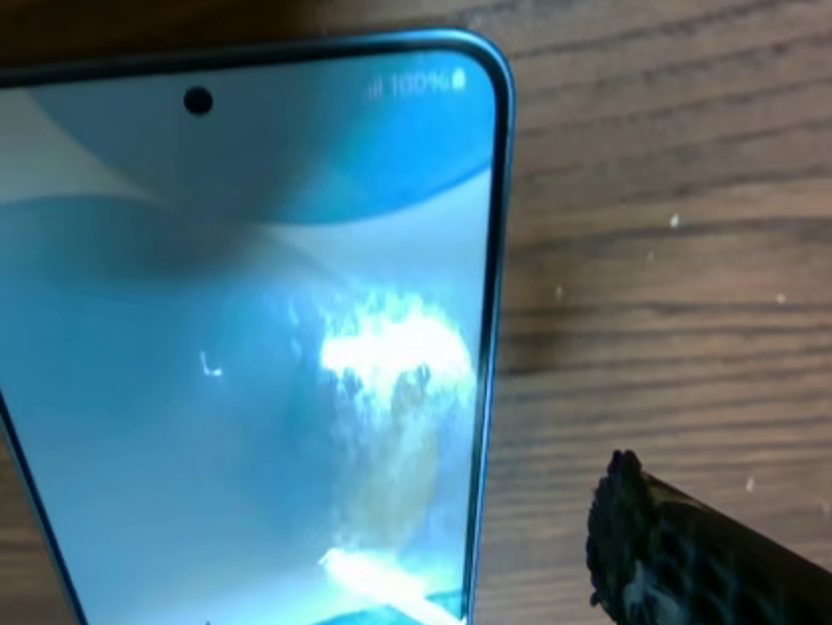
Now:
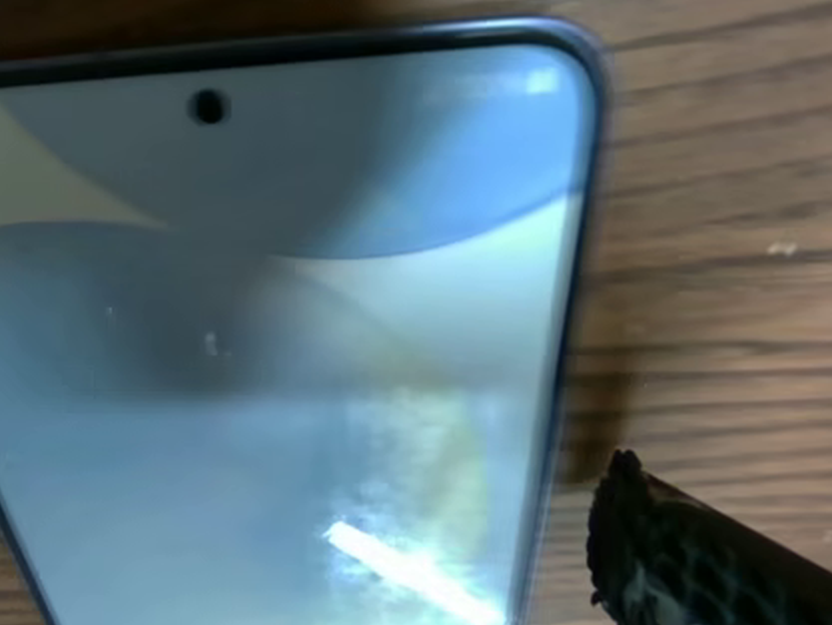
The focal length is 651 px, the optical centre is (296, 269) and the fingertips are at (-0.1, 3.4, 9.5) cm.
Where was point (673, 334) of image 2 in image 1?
[590, 297]
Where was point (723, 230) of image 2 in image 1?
[625, 206]
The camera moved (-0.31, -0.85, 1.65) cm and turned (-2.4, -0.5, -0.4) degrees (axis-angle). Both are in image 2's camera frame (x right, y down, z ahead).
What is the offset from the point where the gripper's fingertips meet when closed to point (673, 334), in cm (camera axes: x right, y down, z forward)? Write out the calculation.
Same point in image 1: (590, 297)
Lens distortion: small
With the camera's turn undone = (590, 297) rotated by (2.4, 0.5, 0.4) degrees = (596, 272)
Shift in x = 596 - 673 = -77 px
Pixels from centre = 596 - 296 = 300 px
Depth = (focal length · move right - pixels from centre · move ahead) / shift = (651 · (-0.31) - 300 · 1.65) / (-77) = (-201.81 - 495) / (-77) = -696.81 / (-77) = 9.0 cm
Right of the camera = (x - centre x) · depth / focal length = (673 - 296) · 9.0 / 651 = 5.2 cm
Down from the camera = (y - centre y) · depth / focal length = (334 - 269) · 9.0 / 651 = 0.9 cm
From the fingertips = (right, down, depth) - fingertips = (5.2, 0.9, 9.0) - (-0.1, 3.4, 9.5) = (5.3, -2.5, -0.5) cm
Would closing now pinch that exact spot? no
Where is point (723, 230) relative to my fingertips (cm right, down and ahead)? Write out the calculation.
Same point in image 1: (625, 206)
Lens distortion: small
With the camera's turn undone = (625, 206) rotated by (2.4, 0.5, 0.4) degrees = (634, 180)
Shift in x = 634 - 723 = -89 px
Pixels from centre = 634 - 296 = 338 px
Depth = (focal length · move right - pixels from centre · move ahead) / shift = (651 · (-0.31) - 338 · 1.65) / (-89) = (-201.81 - 557.7) / (-89) = -759.51 / (-89) = 8.5 cm
Right of the camera = (x - centre x) · depth / focal length = (723 - 296) · 8.5 / 651 = 5.6 cm
Down from the camera = (y - centre y) · depth / focal length = (230 - 269) · 8.5 / 651 = -0.5 cm
From the fingertips = (right, down, depth) - fingertips = (5.6, -0.5, 8.5) - (-0.1, 3.4, 9.5) = (5.7, -3.9, -1.0) cm
Would closing now pinch that exact spot? no
